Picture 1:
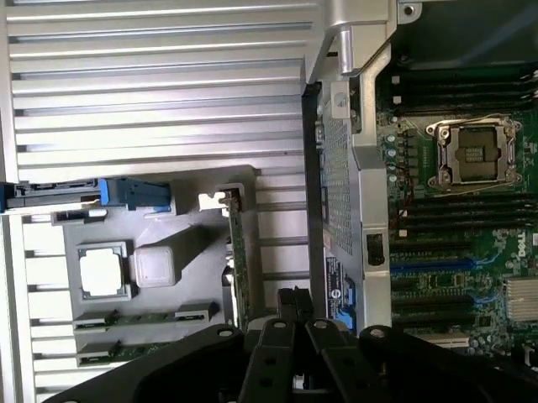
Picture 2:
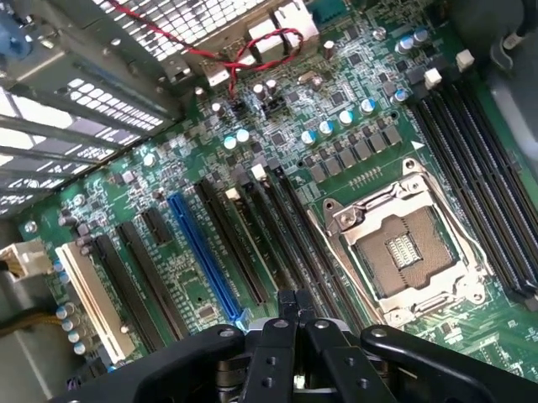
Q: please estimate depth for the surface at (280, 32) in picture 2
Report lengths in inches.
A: about 7.2 inches
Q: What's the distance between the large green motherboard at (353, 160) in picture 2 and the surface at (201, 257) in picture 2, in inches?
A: about 4.5 inches
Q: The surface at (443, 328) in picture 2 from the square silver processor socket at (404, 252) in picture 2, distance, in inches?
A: about 2.2 inches
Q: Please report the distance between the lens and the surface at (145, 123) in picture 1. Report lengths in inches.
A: about 14.5 inches
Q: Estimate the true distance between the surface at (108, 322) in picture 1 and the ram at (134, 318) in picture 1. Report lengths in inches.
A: about 1.0 inches
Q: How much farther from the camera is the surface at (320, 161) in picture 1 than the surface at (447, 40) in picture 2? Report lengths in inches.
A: 5.9 inches
